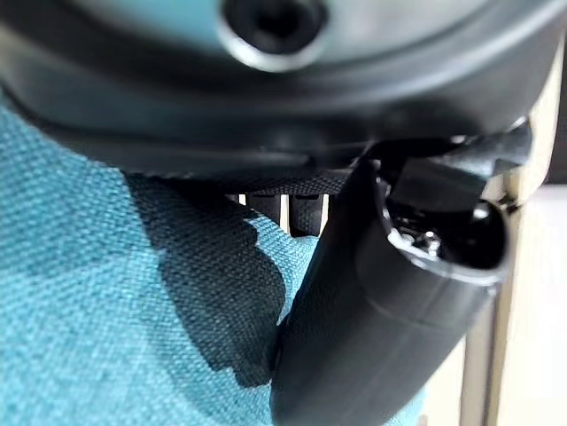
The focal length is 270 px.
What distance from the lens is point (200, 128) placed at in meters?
0.055

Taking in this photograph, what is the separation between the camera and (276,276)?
0.086 meters

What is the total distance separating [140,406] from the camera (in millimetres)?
67

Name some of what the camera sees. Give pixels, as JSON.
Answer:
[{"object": "cloth", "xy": [133, 302]}]

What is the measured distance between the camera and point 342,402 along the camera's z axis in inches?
3.14

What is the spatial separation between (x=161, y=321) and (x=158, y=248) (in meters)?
0.019

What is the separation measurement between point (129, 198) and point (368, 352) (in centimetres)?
7.5

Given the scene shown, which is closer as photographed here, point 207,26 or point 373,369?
point 207,26

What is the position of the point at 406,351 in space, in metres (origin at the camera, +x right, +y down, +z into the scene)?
(0.028, 0.033, 0.069)

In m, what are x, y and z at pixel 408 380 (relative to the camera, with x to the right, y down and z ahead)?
(0.032, 0.044, 0.075)

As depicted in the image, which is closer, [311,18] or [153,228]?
[311,18]

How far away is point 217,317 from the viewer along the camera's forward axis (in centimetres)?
7.3

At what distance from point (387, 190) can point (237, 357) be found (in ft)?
0.202

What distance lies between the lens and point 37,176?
0.197 ft

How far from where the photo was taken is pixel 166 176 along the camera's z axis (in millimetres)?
69

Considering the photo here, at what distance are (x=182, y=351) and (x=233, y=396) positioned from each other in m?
0.021

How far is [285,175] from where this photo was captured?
0.240 ft

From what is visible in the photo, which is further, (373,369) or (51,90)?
(373,369)
